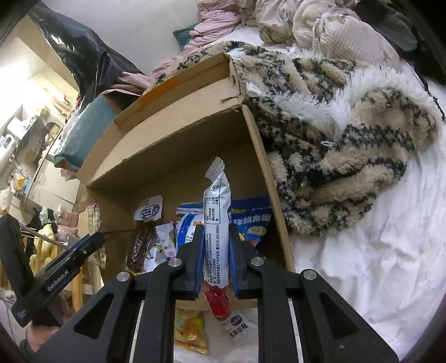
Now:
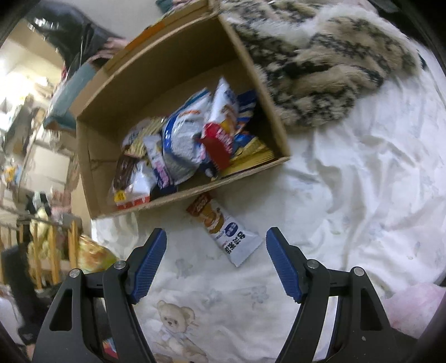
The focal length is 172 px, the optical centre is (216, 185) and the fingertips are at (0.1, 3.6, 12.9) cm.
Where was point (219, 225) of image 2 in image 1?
[226, 315]
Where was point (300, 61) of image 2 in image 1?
[327, 170]
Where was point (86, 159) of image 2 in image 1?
[98, 231]
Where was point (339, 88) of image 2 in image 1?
[361, 197]
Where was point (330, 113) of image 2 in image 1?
[345, 223]
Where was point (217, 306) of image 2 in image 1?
out of view
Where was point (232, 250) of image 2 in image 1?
[235, 335]
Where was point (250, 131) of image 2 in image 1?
[259, 251]
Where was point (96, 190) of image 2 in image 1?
[107, 260]
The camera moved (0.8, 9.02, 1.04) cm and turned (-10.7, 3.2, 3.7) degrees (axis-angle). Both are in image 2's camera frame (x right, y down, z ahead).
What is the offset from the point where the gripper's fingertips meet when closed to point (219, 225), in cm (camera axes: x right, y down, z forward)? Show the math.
Match in image 1: (226, 315)
Lens distortion: too large to triangulate
Depth by eye ≈ 20.5 cm
Right of the camera = (x − centre x) × depth / focal length = (219 − 216) × 20.5 / 172 = 0.4 cm
Down from the camera = (y − centre y) × depth / focal length = (225 − 185) × 20.5 / 172 = 4.8 cm
Offset = (right, down, depth) − fingertips = (0.4, 4.8, 20.5) − (0.1, 3.6, 12.9) = (0.3, 1.2, 7.6) cm
Between the fingers? no
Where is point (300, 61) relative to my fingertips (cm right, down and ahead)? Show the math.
Match in image 1: (327, 170)
Lens distortion: too large to triangulate
Depth by eye ≈ 14.1 cm
Right of the camera ≈ 9.7 cm
Down from the camera ≈ -14.3 cm
Offset = (right, down, depth) − fingertips = (9.7, -14.3, 14.1) − (0.1, 3.6, 12.9) = (9.6, -17.9, 1.2) cm
Between the fingers? no
